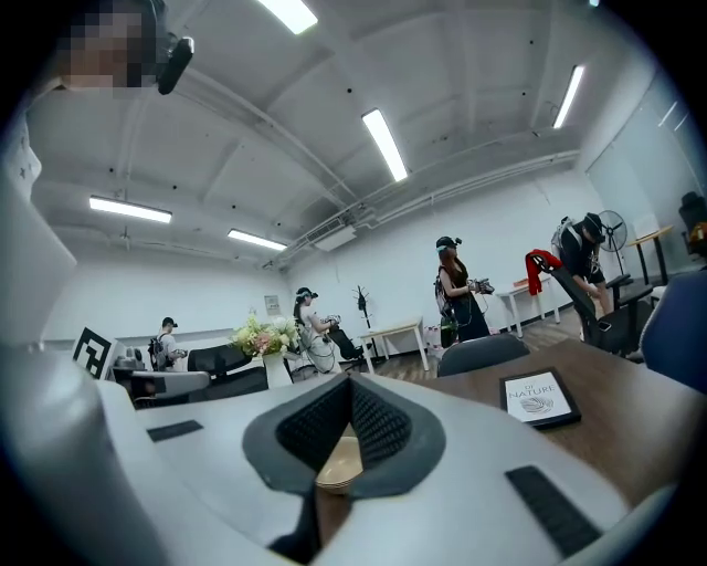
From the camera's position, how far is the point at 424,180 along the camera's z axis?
2.859 metres

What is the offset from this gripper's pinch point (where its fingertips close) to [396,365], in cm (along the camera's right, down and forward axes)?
(75.1, 127.4, 265.1)

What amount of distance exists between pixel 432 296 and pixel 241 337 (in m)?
3.030

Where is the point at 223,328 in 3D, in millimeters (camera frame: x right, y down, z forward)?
(-2580, 769, 2787)

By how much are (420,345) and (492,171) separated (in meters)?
3.090

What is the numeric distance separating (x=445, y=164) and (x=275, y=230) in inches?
146.24

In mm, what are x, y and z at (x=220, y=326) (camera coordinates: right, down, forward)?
(-2628, 720, 2747)

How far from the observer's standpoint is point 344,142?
2029 millimetres

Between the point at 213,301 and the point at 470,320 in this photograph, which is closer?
the point at 470,320

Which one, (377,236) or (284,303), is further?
(284,303)

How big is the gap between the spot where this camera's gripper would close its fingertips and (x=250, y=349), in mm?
545

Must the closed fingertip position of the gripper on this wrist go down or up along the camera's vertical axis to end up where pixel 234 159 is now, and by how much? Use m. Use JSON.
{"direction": "up", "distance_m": 1.813}

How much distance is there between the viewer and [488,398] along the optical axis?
292 mm

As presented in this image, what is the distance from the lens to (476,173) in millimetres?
2396

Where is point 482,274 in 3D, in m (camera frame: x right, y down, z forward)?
(2.256, -0.271, 2.513)

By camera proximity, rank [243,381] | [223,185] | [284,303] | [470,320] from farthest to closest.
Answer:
[284,303]
[223,185]
[470,320]
[243,381]

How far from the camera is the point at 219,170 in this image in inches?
63.14

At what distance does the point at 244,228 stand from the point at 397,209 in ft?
9.461

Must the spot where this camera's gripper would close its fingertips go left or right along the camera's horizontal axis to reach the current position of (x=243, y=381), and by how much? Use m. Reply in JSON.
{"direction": "left", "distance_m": 0.615}

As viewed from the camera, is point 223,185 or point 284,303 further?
point 284,303

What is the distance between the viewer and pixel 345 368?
10.964 ft

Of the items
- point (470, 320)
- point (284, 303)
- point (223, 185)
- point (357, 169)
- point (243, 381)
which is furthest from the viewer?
point (284, 303)

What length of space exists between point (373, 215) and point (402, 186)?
824 mm

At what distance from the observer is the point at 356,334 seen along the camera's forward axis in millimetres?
3559

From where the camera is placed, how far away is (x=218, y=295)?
9.395ft

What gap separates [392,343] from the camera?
324.8 cm

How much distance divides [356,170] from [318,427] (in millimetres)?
3355
